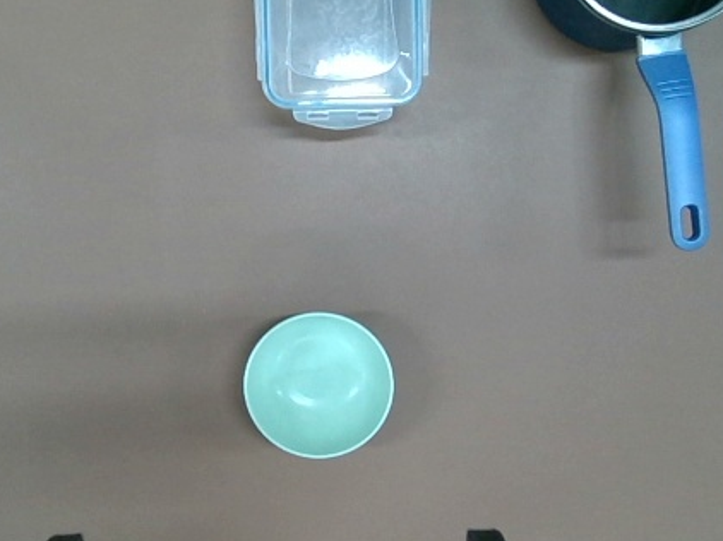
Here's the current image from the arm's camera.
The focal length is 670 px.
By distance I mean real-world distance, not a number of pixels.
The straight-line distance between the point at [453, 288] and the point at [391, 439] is 16 centimeters.
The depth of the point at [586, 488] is 66 centimeters.
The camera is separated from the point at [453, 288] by 64 centimeters.
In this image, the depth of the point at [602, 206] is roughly 64 centimeters.
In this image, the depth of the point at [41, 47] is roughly 60 centimeters.
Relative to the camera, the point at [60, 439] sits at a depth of 63 centimeters.
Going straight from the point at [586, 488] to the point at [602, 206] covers 28 centimeters.
